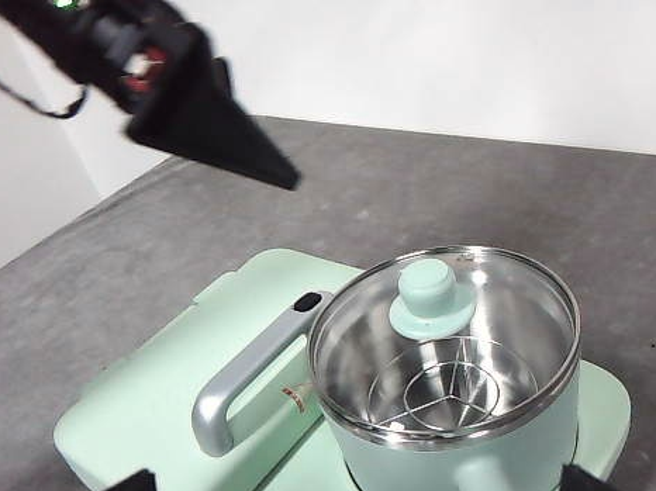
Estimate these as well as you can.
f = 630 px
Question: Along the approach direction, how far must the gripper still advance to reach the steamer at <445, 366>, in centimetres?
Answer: 25.0 centimeters

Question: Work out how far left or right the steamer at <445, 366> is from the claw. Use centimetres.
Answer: 5.3 centimeters right

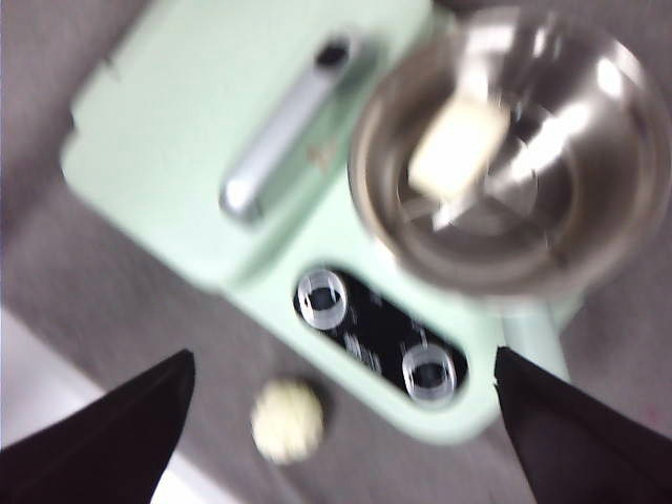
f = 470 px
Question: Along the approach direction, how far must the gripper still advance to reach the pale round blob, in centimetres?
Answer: 18.0 centimeters

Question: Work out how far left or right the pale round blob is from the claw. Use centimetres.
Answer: 4.2 centimeters left

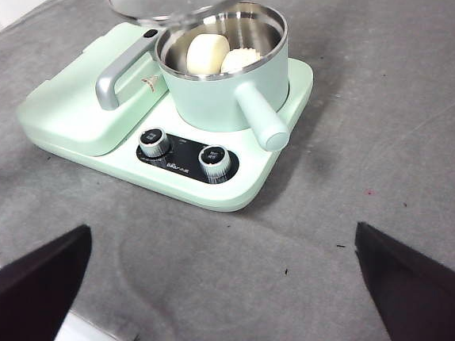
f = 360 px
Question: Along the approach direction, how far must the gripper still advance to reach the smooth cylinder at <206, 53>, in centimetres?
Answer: 34.8 centimeters

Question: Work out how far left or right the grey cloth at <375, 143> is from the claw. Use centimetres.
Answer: 19.1 centimeters right

